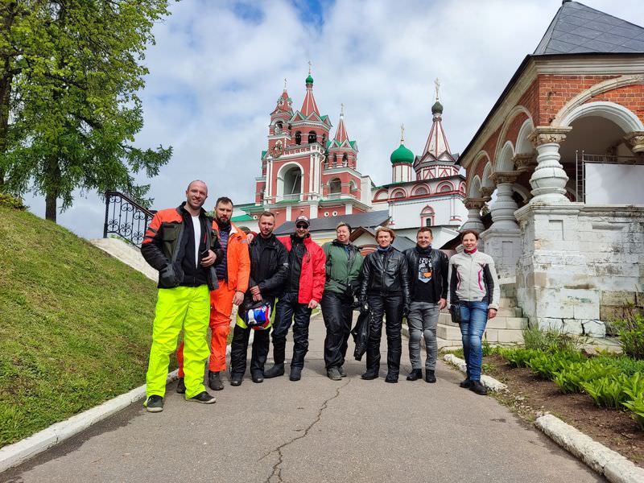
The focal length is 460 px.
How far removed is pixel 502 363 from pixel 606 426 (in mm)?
2908

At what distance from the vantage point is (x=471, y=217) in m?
14.9

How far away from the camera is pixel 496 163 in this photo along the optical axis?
1216 centimetres

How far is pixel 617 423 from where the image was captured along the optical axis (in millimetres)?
3688

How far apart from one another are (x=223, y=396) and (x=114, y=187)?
41.7 feet

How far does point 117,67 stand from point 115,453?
14.3 m

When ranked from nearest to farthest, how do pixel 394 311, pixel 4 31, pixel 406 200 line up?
1. pixel 394 311
2. pixel 4 31
3. pixel 406 200

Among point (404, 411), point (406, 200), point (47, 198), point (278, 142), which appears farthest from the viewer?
point (278, 142)

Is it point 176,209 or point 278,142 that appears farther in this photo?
point 278,142

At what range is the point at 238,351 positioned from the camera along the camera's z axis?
17.4ft

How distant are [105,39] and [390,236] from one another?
40.3 feet

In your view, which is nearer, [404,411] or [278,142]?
[404,411]

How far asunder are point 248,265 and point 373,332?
1.80m

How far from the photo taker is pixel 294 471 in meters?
2.81

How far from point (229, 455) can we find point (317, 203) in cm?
5494

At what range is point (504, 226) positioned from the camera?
466 inches

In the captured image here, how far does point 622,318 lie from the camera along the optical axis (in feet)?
26.7

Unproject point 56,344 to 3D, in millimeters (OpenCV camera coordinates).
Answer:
(-2666, 1040, 4656)

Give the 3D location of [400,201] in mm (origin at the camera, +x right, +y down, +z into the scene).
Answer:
(8624, -4378, 50906)

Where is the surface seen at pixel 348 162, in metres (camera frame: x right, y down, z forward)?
(3.59, -10.56, 61.69)

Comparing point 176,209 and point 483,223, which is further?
point 483,223

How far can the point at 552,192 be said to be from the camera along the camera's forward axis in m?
8.81

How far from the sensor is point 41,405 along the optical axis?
350 cm
